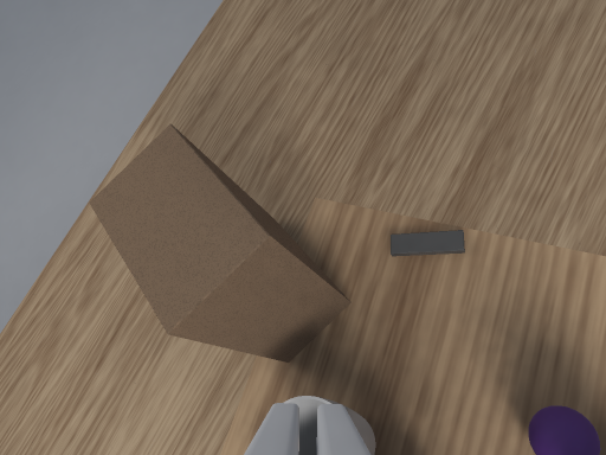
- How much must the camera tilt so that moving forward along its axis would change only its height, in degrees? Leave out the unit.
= 30
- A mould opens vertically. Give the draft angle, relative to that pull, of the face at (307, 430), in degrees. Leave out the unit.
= 7
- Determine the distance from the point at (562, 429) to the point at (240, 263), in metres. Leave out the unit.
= 0.238
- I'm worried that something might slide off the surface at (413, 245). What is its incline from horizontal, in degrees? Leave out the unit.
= 2
